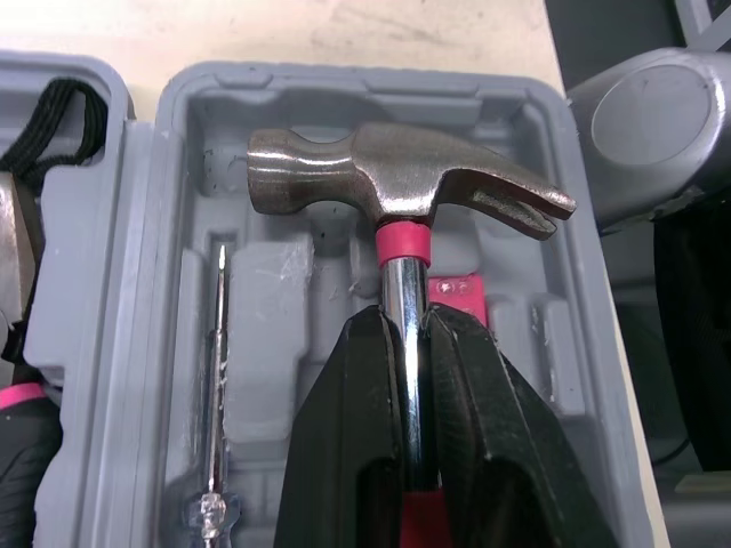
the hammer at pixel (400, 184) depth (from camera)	0.101 meters
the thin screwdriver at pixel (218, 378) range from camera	0.106 meters
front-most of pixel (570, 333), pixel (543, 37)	pixel (570, 333)
